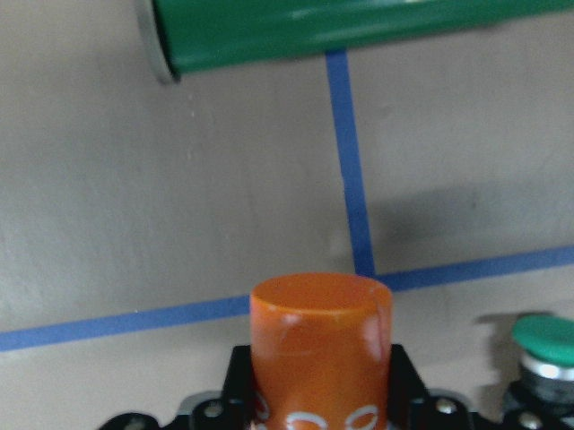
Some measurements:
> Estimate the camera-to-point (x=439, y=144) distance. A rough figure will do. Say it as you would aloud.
twenty centimetres
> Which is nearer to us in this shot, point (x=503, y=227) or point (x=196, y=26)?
point (x=196, y=26)
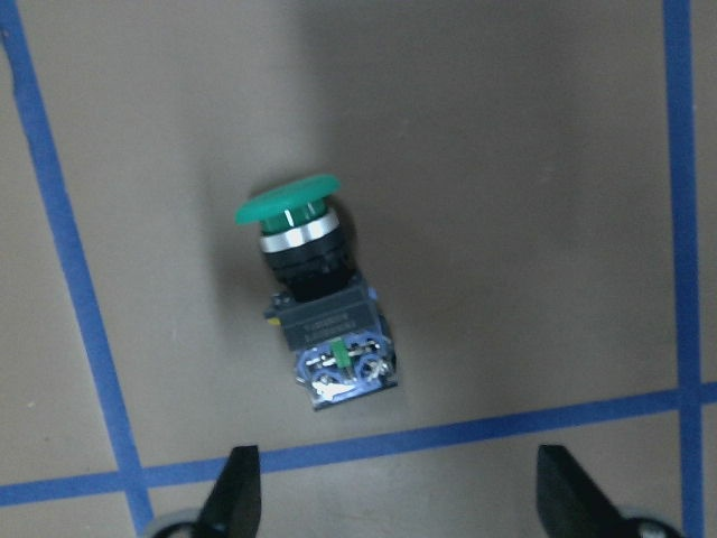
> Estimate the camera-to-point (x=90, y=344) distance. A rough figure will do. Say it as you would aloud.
twenty-one centimetres
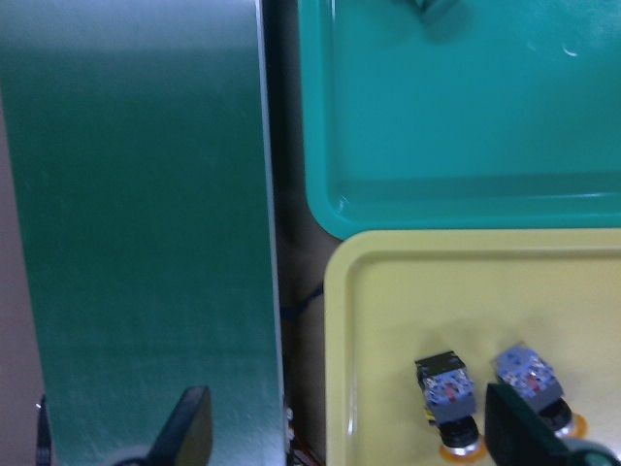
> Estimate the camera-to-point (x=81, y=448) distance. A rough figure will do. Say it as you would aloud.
twenty-nine centimetres
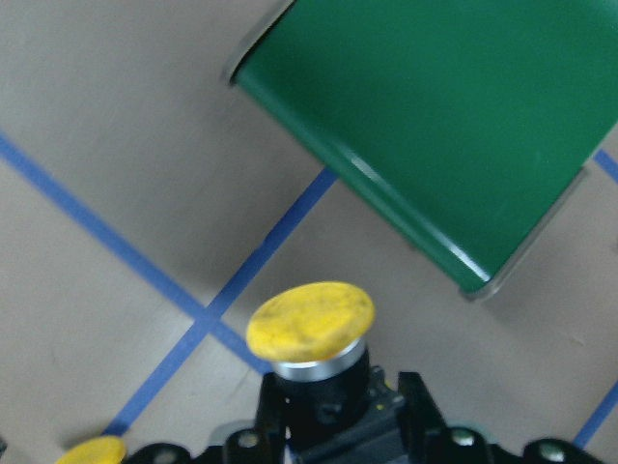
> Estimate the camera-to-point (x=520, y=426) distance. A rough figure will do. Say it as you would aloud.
twenty-nine centimetres
